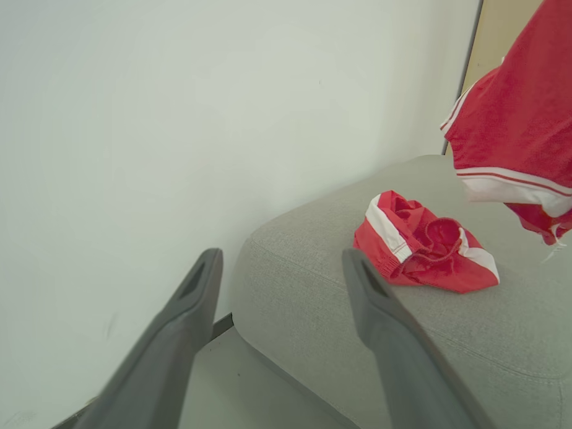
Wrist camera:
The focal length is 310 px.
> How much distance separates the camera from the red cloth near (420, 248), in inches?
15.7
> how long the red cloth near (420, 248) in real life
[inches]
7.4
